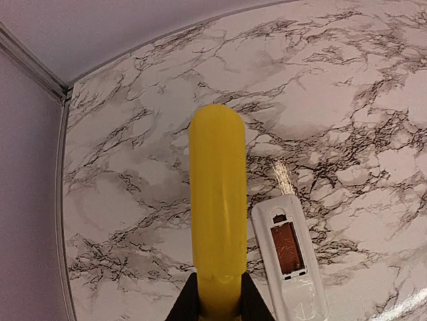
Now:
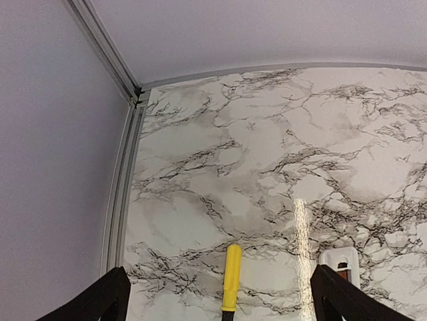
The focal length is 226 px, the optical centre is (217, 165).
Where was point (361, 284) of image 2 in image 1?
[316, 238]
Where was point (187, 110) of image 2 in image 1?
[103, 93]
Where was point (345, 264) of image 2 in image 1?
[284, 216]
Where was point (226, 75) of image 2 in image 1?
[138, 48]
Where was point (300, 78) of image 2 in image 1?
[212, 29]
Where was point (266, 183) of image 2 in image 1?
[180, 143]
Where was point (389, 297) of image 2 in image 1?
[358, 248]
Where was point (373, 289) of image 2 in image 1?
[335, 241]
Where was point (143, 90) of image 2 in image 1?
[69, 88]
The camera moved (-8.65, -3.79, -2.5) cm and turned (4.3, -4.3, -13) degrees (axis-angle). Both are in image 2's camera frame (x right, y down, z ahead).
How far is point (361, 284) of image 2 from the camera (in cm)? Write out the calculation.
In image 1: (316, 238)
Lens distortion: too large to triangulate
Depth ≈ 21.4 cm
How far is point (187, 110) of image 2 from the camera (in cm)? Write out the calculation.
In image 1: (103, 93)
Lens distortion: too large to triangulate
Depth ≈ 39.0 cm
